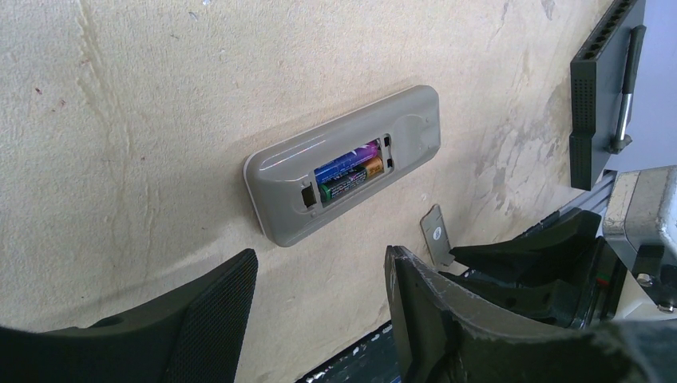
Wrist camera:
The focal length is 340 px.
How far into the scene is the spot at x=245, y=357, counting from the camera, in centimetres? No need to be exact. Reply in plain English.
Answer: The spot at x=245, y=357 appears at a camera distance of 19 centimeters.
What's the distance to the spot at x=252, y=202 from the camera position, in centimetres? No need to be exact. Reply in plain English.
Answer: From where the picture was taken, the spot at x=252, y=202 is about 16 centimeters away.
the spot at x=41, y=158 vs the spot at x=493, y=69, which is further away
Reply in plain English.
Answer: Looking at the spot at x=41, y=158 and the spot at x=493, y=69, the one further back is the spot at x=493, y=69.
